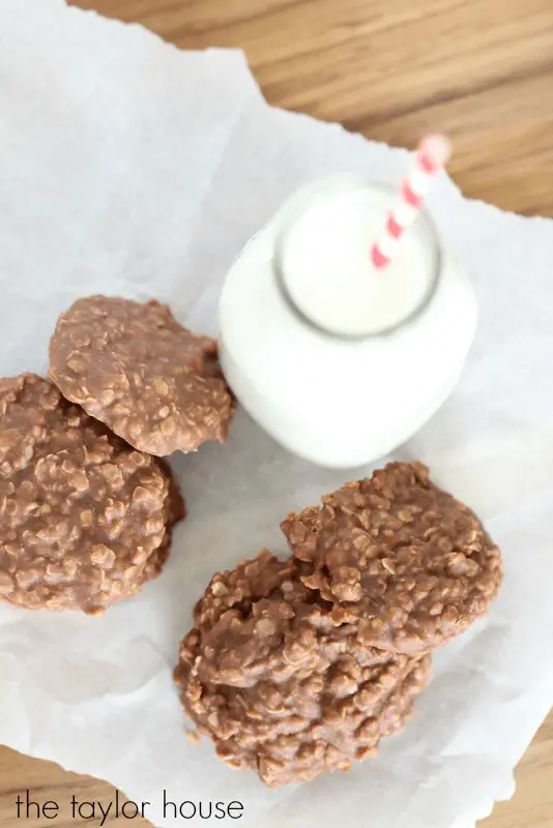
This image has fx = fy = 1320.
Seen from the camera, the stack of cookies near [337, 627] lies at a depth of 37.9 centimetres.
Measured point to point, the stack of cookies near [337, 627] and the glass milk bottle near [344, 325] are 9.0 centimetres apart.
The depth of the red and white striped straw near [411, 196] is 31.6 centimetres.
Between the bottle rim near [419, 223] and the spot at pixel [258, 466], the one lying at greater depth is the spot at pixel [258, 466].
